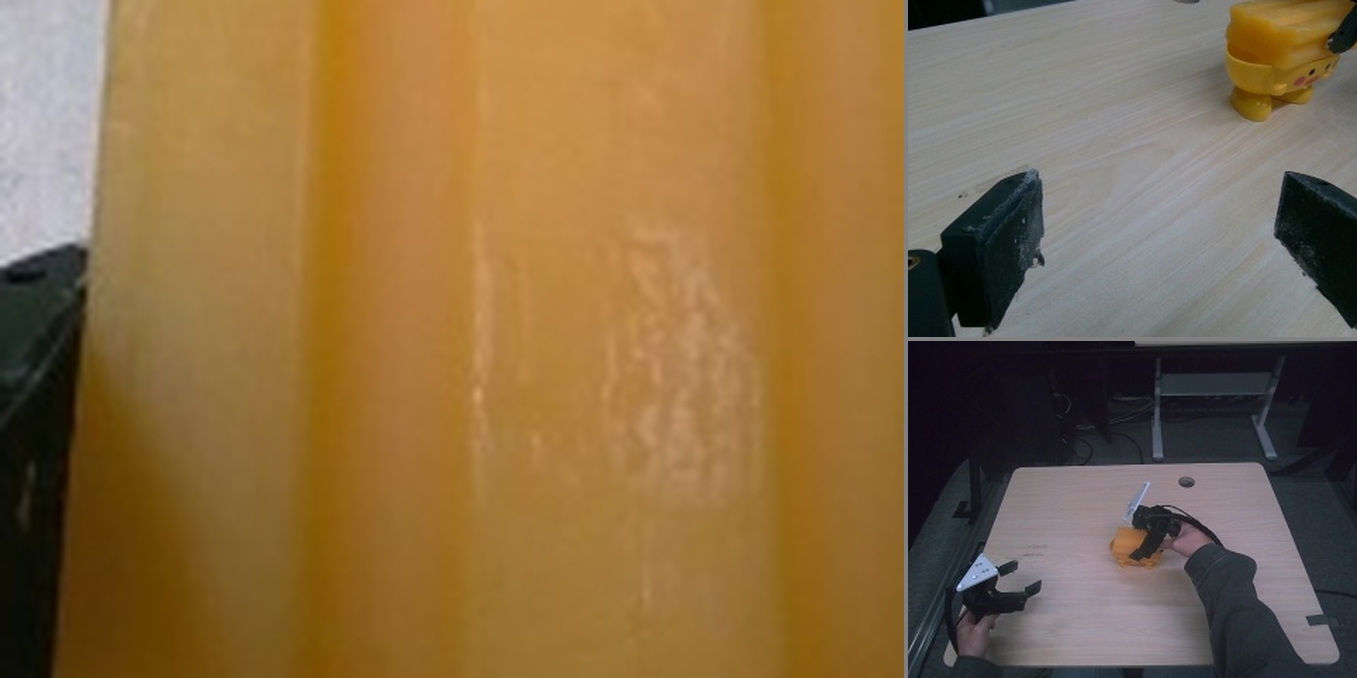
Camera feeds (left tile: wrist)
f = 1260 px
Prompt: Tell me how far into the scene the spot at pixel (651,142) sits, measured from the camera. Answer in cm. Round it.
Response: Somewhere near 7 centimeters.

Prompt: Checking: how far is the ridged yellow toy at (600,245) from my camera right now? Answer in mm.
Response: Close to 71 millimeters.

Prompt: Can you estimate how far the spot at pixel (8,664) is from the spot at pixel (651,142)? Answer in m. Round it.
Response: roughly 0.05 meters

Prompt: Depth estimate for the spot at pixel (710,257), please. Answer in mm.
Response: The depth is 71 millimeters.

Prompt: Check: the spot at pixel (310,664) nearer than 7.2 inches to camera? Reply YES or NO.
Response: YES

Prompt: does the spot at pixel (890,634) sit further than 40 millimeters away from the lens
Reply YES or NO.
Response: YES

